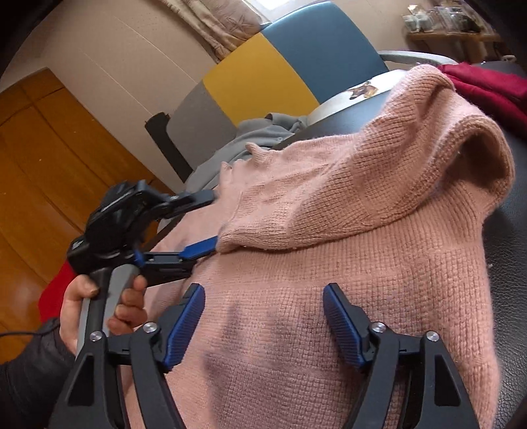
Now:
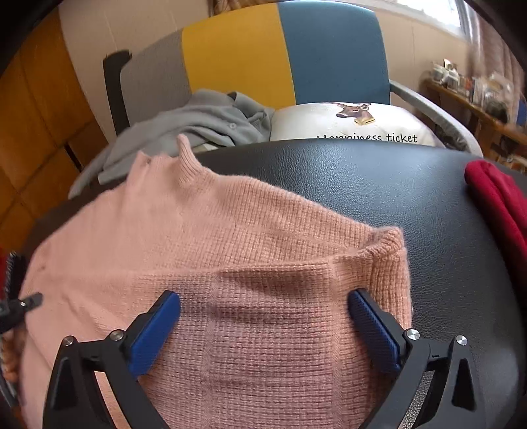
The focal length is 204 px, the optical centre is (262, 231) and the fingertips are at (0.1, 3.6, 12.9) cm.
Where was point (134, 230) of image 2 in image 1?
[236, 196]
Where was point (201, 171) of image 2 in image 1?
[269, 152]
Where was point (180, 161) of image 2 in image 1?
[254, 153]
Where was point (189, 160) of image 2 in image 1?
[259, 150]
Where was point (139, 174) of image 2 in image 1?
[227, 174]
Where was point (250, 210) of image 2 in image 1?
[302, 153]
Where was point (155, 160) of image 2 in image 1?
[235, 164]
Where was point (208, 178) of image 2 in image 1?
[275, 153]
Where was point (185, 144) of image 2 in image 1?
[253, 144]
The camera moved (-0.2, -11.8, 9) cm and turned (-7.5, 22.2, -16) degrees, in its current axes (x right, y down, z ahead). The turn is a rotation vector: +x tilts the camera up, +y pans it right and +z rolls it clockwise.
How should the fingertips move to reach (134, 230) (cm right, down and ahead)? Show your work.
Same point in image 1: (236, 196)
Lens distortion: large, but it has little effect on this depth
With the camera's turn undone = (236, 196) rotated by (7.5, -22.2, 16) degrees = (163, 142)
Disparity in y = 142 - 230 = -88 px
Pixels from centre = 142 - 231 = -89 px
Depth = (focal length * move down - pixels from centre * move ahead) / disparity = (204 * (-11.8) - (-89) * 9) / (-88) = (-2407.2 - (-801)) / (-88) = -1606.2 / (-88) = 18.3 cm
Right of the camera: about -13.5 cm
Down from the camera: about -0.1 cm
From the fingertips = (right, down, depth) - fingertips = (-13.5, -0.1, 18.3) - (0.1, 3.6, 12.9) = (-13.6, -3.7, 5.4) cm
Would the fingertips close on that exact spot? no
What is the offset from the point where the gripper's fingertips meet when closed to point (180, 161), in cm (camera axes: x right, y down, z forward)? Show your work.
Same point in image 1: (254, 153)
Lens distortion: large, but it has little effect on this depth
With the camera's turn undone = (254, 153) rotated by (7.5, -22.2, 16) degrees = (197, 102)
Disparity in y = 102 - 161 = -59 px
Pixels from centre = 102 - 231 = -129 px
Depth = (focal length * move down - pixels from centre * move ahead) / disparity = (204 * (-11.8) - (-129) * 9) / (-59) = (-2407.2 - (-1161)) / (-59) = -1246.2 / (-59) = 21.1 cm
Right of the camera: about -9.5 cm
Down from the camera: about -8.1 cm
From the fingertips = (right, down, depth) - fingertips = (-9.5, -8.1, 21.1) - (0.1, 3.6, 12.9) = (-9.6, -11.7, 8.2) cm
Would the fingertips close on that exact spot? no
